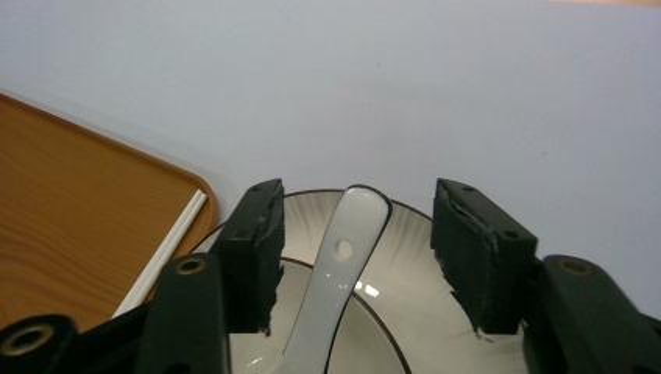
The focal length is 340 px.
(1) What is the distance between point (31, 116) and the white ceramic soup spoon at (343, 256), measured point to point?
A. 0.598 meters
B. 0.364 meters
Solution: B
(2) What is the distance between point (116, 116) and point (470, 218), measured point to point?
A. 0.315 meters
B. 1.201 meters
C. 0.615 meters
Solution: A
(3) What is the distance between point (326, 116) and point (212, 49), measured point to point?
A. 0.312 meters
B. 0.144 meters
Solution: B
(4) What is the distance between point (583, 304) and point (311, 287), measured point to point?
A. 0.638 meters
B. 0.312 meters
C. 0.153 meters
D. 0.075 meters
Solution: D
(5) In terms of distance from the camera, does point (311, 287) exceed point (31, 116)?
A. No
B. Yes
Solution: A
